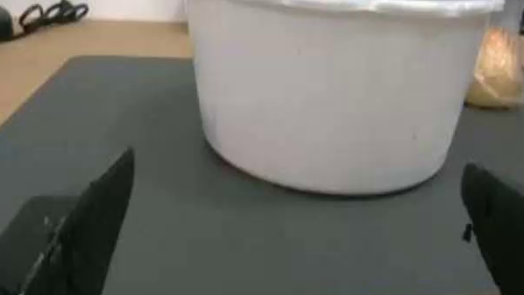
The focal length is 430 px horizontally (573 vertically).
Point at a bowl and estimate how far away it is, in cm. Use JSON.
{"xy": [333, 79], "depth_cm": 24.4}
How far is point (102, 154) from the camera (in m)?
0.315
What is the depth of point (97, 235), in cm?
10.7
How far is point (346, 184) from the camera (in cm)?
27.7
